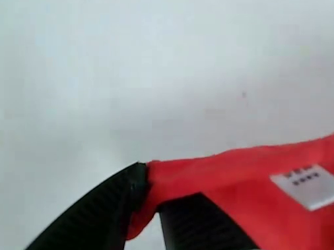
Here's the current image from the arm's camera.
### Now determine: the surface at (x=54, y=242) or the surface at (x=150, y=193), which is farther from the camera? Answer in a sentence.
Comparing the surface at (x=150, y=193) and the surface at (x=54, y=242), the more distant object is the surface at (x=150, y=193).

### How far would I have to move to get from the surface at (x=66, y=63) to the surface at (x=150, y=193) in a straight line? Answer in a sentence.
The surface at (x=150, y=193) lies at a distance from the surface at (x=66, y=63) of about 20.0 cm.

### Let me know the depth of the surface at (x=6, y=189). Answer in a sentence.
Along the camera's viewing axis, the surface at (x=6, y=189) is 27.6 cm out.

